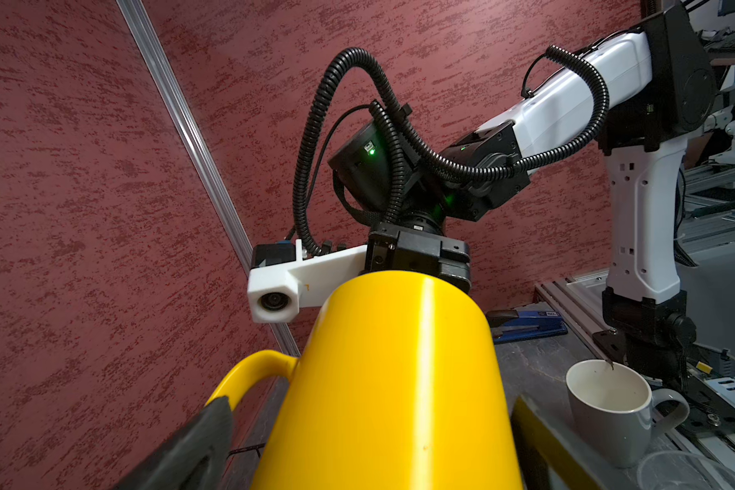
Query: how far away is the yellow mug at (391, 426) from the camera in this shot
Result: Around 6.8 cm.
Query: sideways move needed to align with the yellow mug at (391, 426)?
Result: 0.5 cm right.
